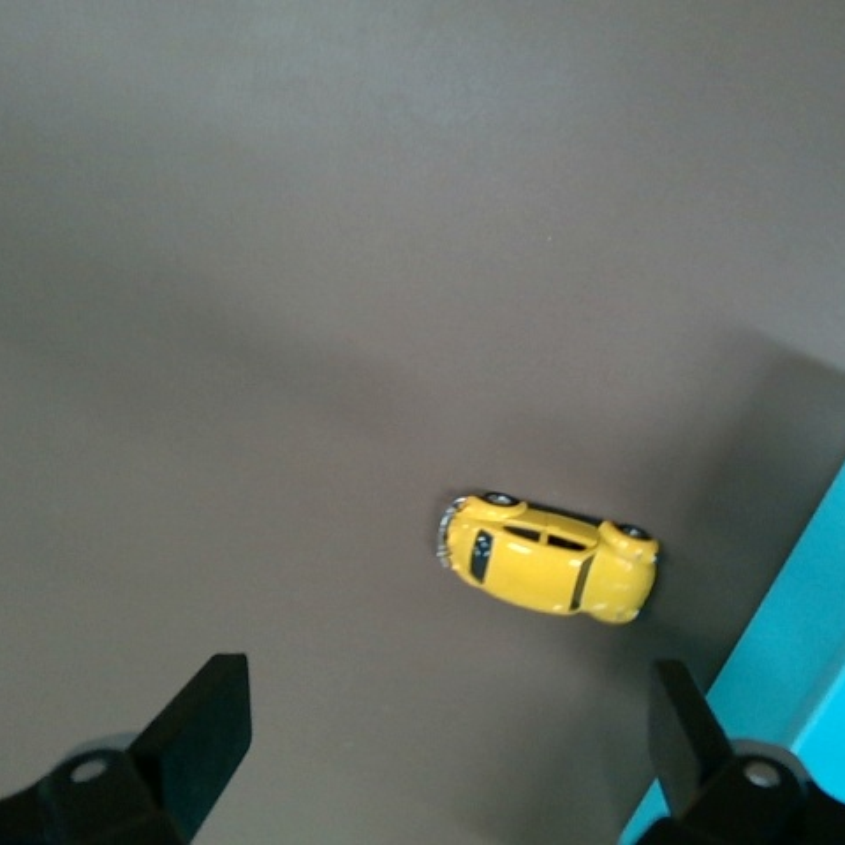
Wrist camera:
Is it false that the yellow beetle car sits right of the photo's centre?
no
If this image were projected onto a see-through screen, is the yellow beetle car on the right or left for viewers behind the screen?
left
